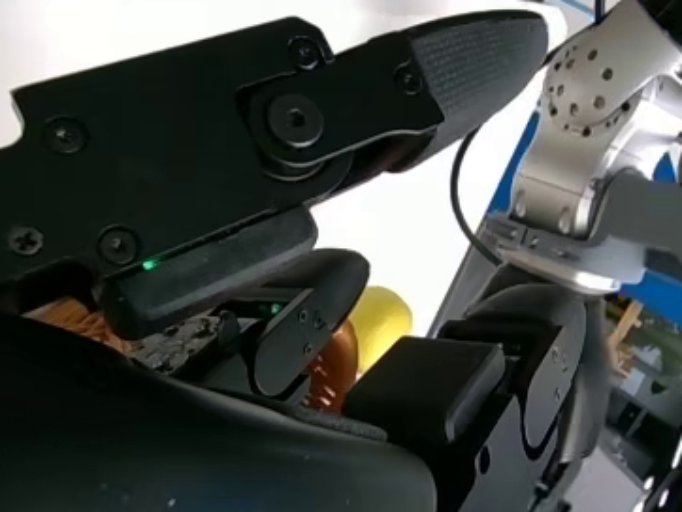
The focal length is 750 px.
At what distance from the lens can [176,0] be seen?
0.27 metres

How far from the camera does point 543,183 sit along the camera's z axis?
1.089ft

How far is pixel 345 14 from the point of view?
0.36 meters

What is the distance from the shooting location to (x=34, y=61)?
9.31 inches

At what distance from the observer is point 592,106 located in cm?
30.5

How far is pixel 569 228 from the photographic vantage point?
328 millimetres

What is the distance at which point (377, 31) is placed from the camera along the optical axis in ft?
1.29

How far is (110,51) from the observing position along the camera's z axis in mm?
259

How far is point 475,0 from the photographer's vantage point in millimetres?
457
